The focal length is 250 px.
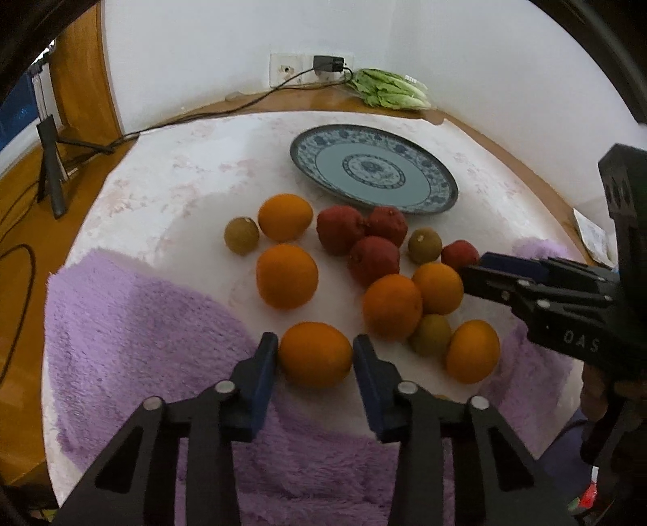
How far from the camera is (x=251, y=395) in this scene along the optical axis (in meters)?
0.074

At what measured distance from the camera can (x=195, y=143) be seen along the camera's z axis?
25.7 cm

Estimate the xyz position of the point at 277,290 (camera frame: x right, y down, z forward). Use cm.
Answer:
(-1.8, 0.7, 12.0)

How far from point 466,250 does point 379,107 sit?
43.5cm

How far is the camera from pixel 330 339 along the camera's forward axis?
106mm

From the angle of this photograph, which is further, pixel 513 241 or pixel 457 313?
pixel 513 241

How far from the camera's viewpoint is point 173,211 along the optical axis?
0.595ft

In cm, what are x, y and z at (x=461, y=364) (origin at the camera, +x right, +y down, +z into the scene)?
(7.9, 4.7, 11.0)

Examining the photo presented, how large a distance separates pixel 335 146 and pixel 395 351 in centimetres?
22.9

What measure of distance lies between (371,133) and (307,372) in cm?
29.3

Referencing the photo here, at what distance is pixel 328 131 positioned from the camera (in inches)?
10.26

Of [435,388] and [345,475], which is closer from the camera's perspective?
[345,475]

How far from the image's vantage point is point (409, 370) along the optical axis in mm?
128

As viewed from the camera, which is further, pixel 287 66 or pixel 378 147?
pixel 287 66

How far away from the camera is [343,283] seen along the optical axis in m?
0.157

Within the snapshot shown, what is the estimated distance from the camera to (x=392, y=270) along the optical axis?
0.138m

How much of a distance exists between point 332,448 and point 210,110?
50.6cm

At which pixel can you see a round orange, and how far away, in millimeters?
(316, 354), 101 millimeters
